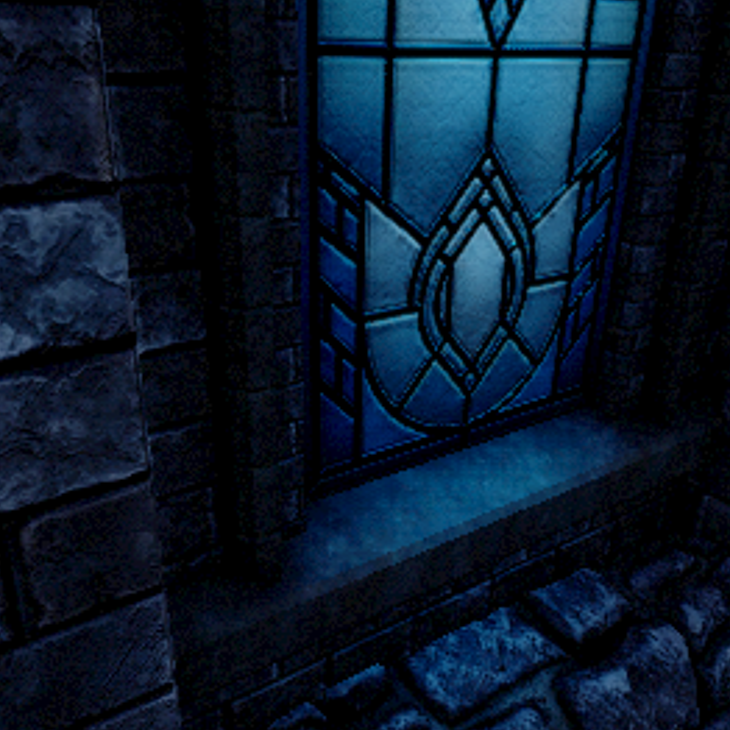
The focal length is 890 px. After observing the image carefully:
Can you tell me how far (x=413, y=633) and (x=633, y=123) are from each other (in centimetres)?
179

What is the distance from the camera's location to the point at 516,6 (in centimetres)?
248

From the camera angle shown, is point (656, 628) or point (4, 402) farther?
point (656, 628)

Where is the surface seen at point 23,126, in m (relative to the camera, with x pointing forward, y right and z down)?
(1.34, -0.46, -0.31)

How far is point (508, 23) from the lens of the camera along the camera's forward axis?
2.48 meters

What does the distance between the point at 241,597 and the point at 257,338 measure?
2.24ft

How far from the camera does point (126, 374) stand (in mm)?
1530

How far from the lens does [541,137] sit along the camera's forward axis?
2.68 metres

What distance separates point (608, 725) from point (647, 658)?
33cm

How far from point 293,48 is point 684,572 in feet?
8.72

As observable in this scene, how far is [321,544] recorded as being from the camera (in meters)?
2.45

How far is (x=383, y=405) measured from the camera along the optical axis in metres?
2.62

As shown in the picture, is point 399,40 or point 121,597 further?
point 399,40

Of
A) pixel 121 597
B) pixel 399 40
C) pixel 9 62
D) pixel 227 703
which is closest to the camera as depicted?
pixel 9 62

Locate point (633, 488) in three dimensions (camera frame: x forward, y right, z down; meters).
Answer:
(3.19, 1.00, 0.47)

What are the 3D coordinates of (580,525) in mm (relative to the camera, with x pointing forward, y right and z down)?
(3361, 848, 634)

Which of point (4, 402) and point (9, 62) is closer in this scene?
point (9, 62)

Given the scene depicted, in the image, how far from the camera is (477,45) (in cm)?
244

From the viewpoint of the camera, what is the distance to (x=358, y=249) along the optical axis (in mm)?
2397

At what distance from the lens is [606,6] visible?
2683mm

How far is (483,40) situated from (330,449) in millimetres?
1138

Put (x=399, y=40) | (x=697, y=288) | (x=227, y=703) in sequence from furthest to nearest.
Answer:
(x=697, y=288)
(x=227, y=703)
(x=399, y=40)

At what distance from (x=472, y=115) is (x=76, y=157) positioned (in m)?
1.36
